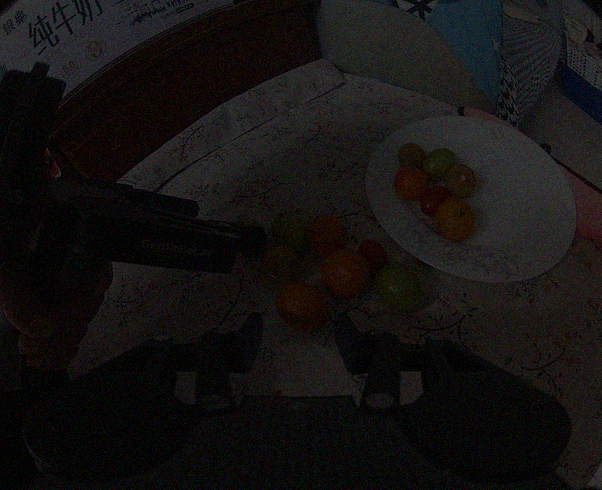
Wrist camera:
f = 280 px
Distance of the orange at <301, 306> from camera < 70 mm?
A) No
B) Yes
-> A) No
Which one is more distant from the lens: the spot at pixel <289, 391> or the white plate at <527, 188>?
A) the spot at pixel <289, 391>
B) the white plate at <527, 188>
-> B) the white plate at <527, 188>
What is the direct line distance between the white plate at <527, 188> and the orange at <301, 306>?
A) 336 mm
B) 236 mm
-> B) 236 mm
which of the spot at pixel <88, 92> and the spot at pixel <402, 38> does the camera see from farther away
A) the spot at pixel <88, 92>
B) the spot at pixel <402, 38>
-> B) the spot at pixel <402, 38>
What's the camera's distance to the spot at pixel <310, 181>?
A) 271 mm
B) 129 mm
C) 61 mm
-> A) 271 mm
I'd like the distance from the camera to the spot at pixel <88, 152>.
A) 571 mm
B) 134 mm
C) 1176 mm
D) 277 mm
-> D) 277 mm
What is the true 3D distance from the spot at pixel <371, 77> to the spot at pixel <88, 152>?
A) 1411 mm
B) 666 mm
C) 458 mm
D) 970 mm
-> C) 458 mm
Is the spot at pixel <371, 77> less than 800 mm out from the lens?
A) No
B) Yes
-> B) Yes
